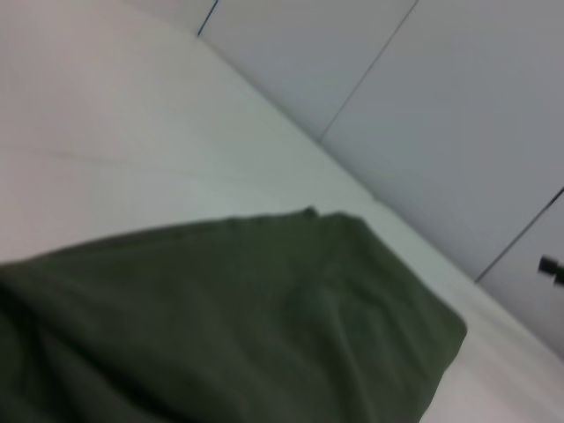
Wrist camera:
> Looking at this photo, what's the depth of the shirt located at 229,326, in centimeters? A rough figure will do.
36 cm
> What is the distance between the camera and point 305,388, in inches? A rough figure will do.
14 in
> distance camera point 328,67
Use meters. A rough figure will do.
1.05 m
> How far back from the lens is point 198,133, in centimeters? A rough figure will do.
68 cm
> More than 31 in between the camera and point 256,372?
no
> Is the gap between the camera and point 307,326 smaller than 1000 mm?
yes
